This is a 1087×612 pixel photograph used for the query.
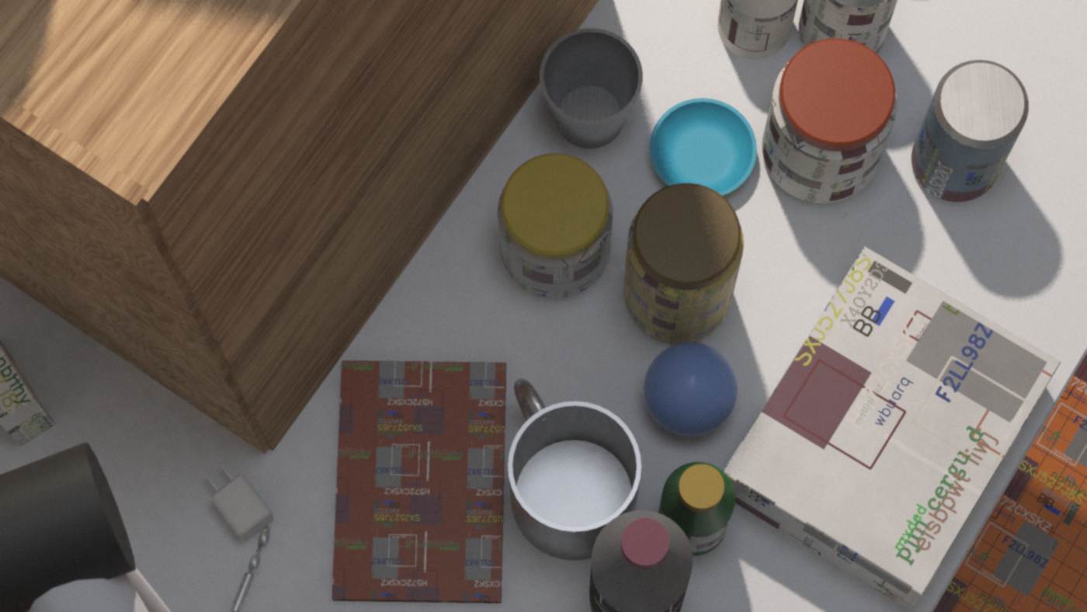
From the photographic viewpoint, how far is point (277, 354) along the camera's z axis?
157.4 cm

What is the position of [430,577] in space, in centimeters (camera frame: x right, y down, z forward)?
(-7.9, 19.1, 167.6)

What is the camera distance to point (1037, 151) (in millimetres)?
1775

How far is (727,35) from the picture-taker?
1.78 m

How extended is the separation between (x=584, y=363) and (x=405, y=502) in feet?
0.54

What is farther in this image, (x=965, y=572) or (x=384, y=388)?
(x=965, y=572)

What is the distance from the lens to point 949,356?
5.466ft

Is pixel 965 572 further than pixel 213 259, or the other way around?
pixel 965 572

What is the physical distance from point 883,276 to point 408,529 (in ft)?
1.25

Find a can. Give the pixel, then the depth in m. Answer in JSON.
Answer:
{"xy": [969, 130], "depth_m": 1.650}

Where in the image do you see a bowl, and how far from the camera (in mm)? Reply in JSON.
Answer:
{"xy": [703, 145], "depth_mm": 1774}

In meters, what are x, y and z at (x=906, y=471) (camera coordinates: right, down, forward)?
(0.250, 0.114, 1.642)

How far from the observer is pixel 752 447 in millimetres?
1648

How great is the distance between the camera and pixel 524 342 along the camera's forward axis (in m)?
1.74

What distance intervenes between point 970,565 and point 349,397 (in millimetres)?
1027

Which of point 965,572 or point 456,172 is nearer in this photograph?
point 456,172

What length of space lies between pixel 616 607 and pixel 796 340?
284mm

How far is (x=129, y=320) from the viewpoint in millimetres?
1547

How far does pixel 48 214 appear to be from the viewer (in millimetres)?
1379
